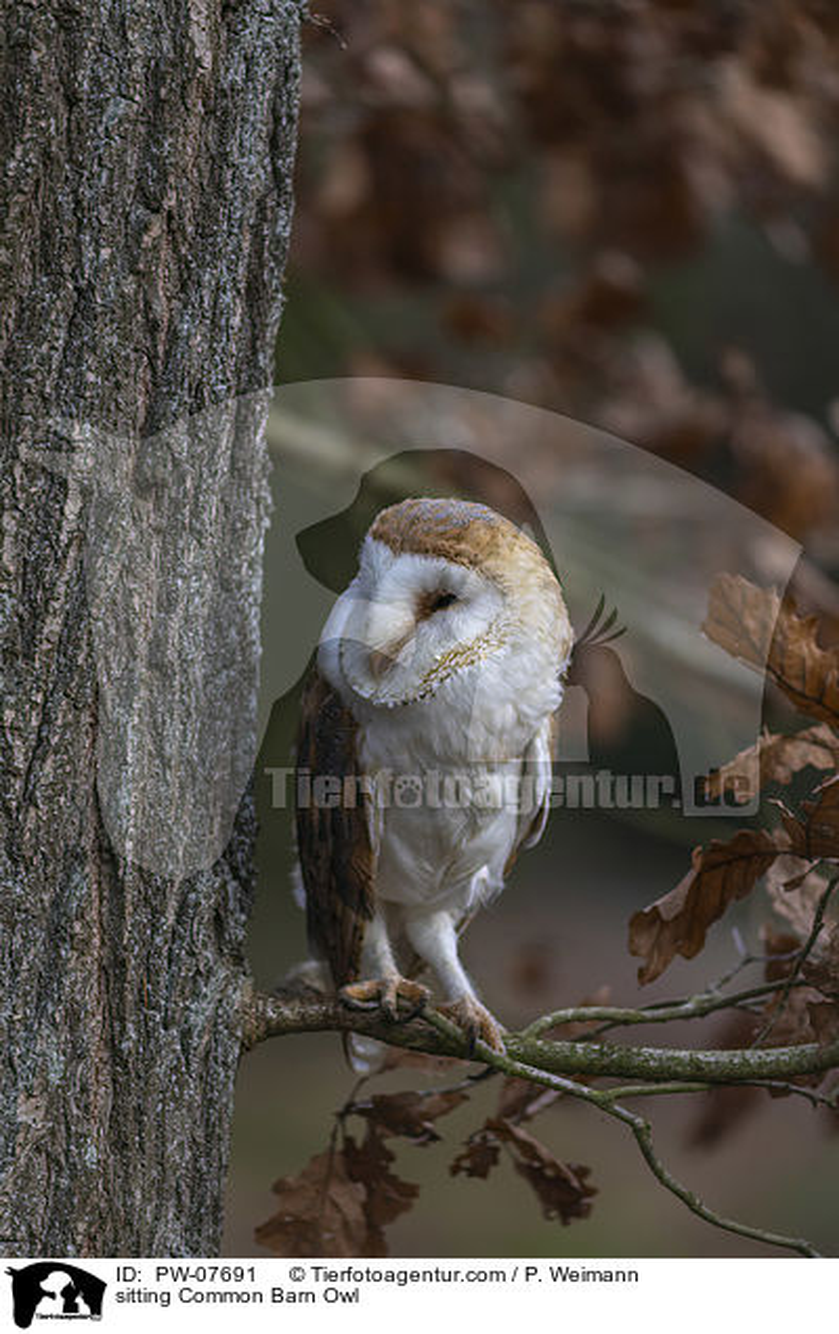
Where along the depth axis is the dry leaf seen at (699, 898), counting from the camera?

Approx. 1044 mm.

